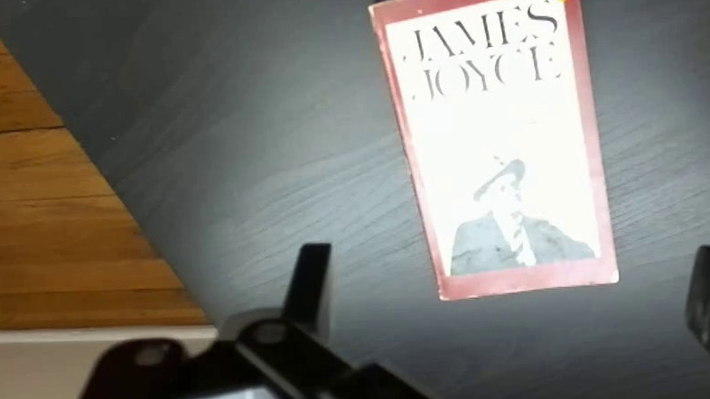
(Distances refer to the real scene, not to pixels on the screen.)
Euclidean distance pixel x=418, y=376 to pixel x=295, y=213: 5.7 in
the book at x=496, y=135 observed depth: 14.9 in
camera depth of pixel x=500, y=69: 14.3 in
